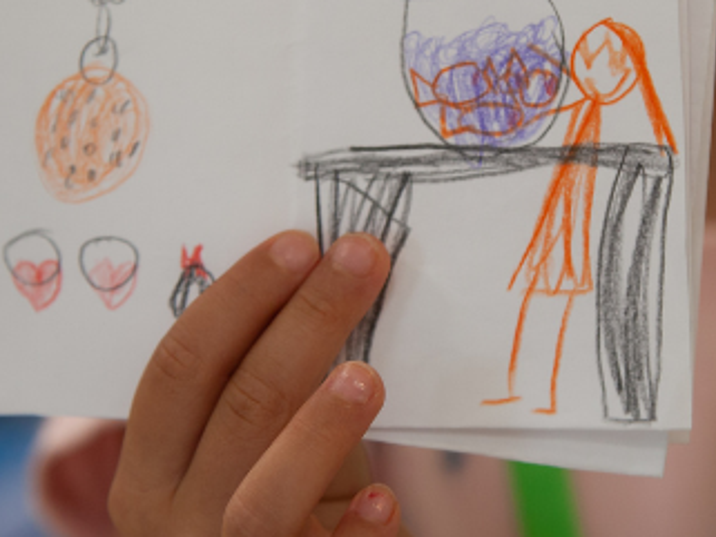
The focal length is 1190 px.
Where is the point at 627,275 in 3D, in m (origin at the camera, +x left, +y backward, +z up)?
(-0.11, -0.46, 0.00)

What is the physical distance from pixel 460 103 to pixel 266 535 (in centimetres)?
18

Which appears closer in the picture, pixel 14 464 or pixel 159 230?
pixel 159 230

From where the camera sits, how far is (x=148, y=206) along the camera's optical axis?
1.65 feet

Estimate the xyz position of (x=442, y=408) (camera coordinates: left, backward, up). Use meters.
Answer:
(-0.03, -0.48, -0.06)

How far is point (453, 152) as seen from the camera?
0.47m

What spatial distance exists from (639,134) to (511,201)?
57 mm

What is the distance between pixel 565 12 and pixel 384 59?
0.24ft

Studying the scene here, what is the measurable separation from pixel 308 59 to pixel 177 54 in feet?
0.18

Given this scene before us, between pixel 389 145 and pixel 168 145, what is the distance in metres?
0.09

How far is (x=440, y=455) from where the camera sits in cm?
67

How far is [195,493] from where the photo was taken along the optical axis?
1.63ft

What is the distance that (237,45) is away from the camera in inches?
19.1

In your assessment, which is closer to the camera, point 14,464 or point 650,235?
point 650,235

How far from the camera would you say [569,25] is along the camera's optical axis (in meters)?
0.47

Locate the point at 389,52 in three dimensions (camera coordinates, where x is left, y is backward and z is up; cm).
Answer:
(-1, -48, 9)

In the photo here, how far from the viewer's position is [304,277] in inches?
18.2

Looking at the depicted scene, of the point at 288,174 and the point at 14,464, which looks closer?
the point at 288,174

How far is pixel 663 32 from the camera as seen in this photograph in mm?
456

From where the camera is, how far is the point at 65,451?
678mm

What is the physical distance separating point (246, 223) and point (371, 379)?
9 cm
